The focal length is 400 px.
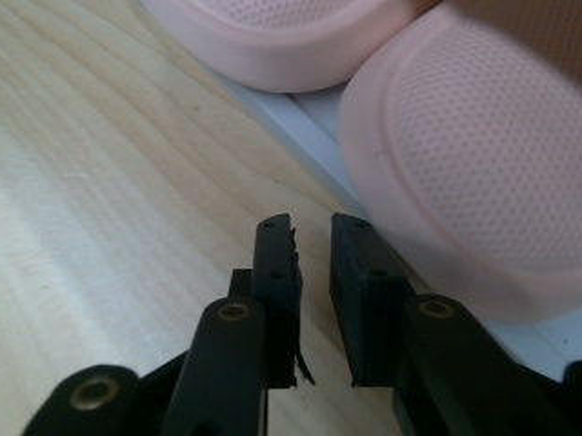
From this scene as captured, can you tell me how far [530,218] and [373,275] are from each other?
0.149 ft

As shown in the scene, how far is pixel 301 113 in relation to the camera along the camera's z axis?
0.434ft

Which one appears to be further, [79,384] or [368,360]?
[368,360]

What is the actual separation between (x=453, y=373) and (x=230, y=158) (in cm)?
10.5

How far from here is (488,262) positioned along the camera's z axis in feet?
0.260

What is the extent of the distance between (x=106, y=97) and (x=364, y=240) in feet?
0.376

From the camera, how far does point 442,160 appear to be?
0.096 meters

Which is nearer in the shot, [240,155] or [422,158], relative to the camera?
[422,158]

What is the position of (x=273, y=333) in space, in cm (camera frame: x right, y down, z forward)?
(-0.3, 2.1, 7.3)

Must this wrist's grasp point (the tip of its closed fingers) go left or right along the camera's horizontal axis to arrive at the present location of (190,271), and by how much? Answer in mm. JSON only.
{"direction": "left", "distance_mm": 38}

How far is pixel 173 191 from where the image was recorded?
13.6cm

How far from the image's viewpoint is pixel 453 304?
7.2 centimetres

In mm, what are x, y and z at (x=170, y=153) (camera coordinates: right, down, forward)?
(-43, -23, 140)

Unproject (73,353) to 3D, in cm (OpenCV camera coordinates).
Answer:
(-6.9, 4.3, 12.3)

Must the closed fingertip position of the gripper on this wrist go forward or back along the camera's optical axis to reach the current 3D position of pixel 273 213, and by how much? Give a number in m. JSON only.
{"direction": "forward", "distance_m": 0.023}

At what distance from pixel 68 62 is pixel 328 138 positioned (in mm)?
105

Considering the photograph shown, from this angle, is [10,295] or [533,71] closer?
[533,71]

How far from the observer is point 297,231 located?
0.439ft

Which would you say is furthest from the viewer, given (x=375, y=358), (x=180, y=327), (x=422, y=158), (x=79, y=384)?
(x=180, y=327)

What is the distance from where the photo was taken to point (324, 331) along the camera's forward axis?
4.96 inches

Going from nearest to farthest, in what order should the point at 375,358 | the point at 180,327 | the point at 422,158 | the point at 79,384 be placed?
the point at 79,384, the point at 375,358, the point at 422,158, the point at 180,327

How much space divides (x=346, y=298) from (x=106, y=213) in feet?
0.303

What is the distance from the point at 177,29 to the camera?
12.0 cm

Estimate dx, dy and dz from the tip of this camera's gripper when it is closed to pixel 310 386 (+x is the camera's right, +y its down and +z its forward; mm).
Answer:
(1, 45, 9)

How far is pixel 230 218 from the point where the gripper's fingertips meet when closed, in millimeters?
34

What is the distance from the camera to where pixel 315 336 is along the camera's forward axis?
12.6 cm

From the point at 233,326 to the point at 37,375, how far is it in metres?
0.096
